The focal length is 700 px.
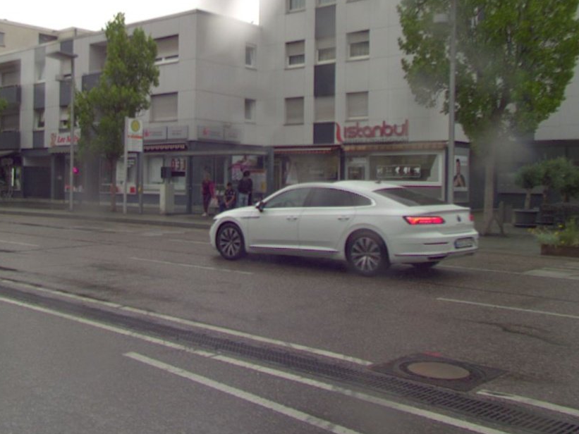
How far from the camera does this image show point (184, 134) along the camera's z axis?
1288 inches

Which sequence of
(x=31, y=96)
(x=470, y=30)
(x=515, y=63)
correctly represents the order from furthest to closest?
(x=31, y=96) → (x=470, y=30) → (x=515, y=63)

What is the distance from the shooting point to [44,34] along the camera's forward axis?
59399 mm

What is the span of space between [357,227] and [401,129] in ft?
71.2

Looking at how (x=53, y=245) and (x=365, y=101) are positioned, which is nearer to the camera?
(x=53, y=245)

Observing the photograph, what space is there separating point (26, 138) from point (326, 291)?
114 ft

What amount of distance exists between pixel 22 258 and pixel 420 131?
22.0 m

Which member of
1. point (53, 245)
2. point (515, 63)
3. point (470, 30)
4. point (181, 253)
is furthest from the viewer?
point (470, 30)

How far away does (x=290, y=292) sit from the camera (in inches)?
469

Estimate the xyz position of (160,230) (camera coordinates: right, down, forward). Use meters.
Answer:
(-3.83, 0.40, 20.67)

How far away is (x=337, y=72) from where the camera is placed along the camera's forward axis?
33876 millimetres

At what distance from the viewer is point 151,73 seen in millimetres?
28774

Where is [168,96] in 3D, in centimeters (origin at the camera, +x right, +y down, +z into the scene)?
(-588, -575, 3372)

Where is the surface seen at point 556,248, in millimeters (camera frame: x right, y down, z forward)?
(4871, 530, 14354)

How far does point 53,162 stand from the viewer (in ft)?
140

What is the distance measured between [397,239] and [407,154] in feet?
71.9

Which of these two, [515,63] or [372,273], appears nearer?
[372,273]

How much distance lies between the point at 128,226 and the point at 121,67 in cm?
853

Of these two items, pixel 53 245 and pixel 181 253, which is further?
pixel 53 245

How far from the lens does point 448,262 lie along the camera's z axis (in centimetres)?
1029

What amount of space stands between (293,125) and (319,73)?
9.41ft

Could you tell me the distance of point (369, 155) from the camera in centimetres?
3315

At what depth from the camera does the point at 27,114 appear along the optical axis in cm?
4050
